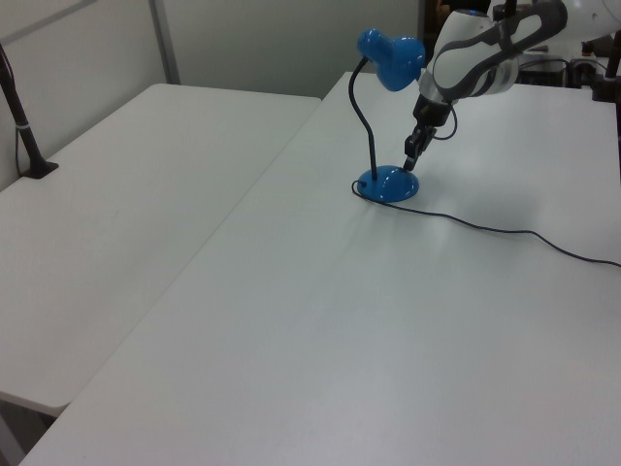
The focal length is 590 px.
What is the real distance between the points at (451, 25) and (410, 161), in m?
0.31
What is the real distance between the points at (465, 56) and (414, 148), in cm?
26.4
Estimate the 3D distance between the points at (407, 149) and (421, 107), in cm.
9.9
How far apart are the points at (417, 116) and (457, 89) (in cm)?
19.3
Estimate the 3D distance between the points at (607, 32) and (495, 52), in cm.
17.2
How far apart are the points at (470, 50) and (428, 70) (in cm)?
18.3
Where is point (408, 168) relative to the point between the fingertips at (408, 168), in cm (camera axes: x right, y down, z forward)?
-0.1, 0.1, -0.6
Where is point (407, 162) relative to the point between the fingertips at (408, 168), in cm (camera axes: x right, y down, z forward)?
-0.5, -1.1, -1.9
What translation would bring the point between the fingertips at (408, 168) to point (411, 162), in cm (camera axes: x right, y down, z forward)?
0.5, -1.0, -2.6
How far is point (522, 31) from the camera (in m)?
0.96
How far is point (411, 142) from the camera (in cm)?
125.6
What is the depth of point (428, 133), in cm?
127.5
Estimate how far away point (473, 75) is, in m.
1.04
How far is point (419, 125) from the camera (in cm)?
125.6
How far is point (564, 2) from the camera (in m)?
0.93
